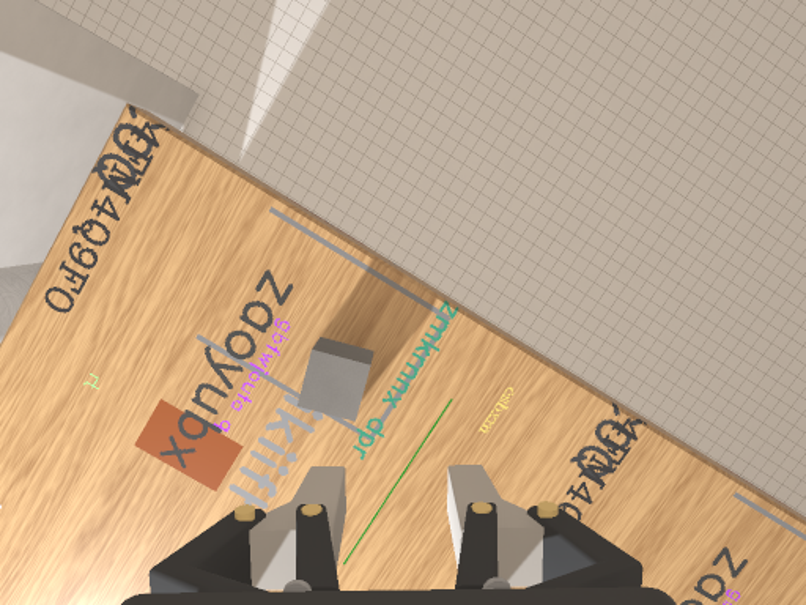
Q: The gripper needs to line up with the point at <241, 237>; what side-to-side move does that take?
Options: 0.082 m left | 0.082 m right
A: 0.082 m left
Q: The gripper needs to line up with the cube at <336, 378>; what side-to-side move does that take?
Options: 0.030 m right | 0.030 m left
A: 0.030 m left
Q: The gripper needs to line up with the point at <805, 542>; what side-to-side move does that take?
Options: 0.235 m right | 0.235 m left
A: 0.235 m right
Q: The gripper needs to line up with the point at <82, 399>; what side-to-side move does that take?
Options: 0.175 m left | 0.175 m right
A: 0.175 m left
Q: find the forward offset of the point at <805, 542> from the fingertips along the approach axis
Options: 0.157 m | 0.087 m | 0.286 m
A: 0.157 m
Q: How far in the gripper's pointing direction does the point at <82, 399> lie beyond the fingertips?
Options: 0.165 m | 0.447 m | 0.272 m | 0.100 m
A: 0.165 m
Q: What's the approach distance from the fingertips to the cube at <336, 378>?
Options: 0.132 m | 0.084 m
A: 0.132 m
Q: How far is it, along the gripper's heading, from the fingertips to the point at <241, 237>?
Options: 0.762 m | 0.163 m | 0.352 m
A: 0.163 m
